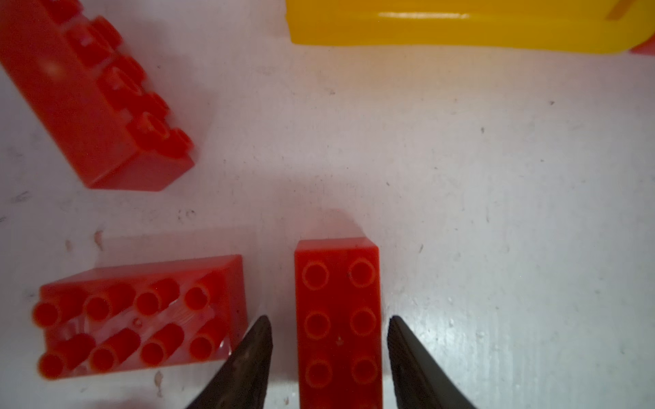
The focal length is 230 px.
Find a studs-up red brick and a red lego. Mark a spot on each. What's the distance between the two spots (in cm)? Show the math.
Studs-up red brick: pixel (78, 81), depth ≈ 6.7 cm
Red lego: pixel (337, 266), depth ≈ 8.4 cm
Offset across the image ≈ 9.5 cm
Depth offset = 8.4 − 6.7 = 1.7 cm
Total distance = √(offset across the image² + depth offset²) = √(9.5² + 1.7²) = 9.7 cm
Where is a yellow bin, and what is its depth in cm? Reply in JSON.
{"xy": [587, 26], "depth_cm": 7.5}
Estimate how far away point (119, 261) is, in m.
0.099
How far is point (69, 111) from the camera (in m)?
0.067
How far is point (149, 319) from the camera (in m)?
0.082
